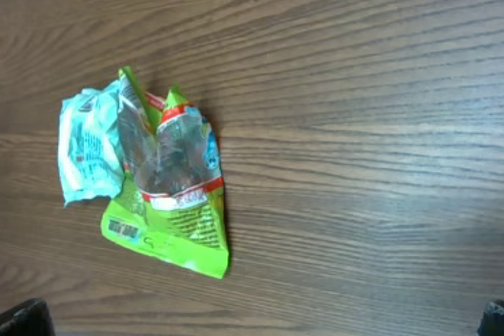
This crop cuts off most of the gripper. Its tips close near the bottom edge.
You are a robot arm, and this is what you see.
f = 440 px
With respect to the fingers, the green snack bag at (163, 220) is located on the left.
In camera coordinates, the green snack bag at (163, 220) has a depth of 382 millimetres.
